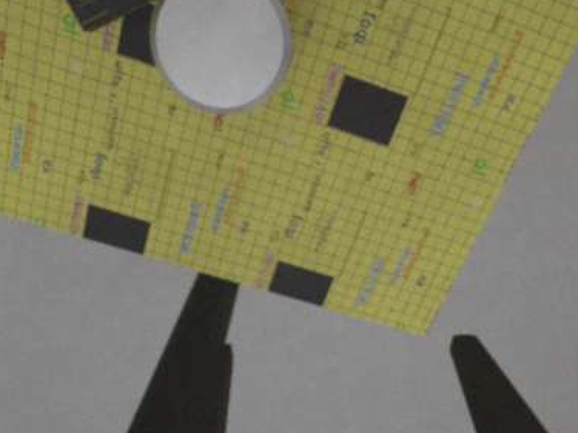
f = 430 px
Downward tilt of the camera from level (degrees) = 69
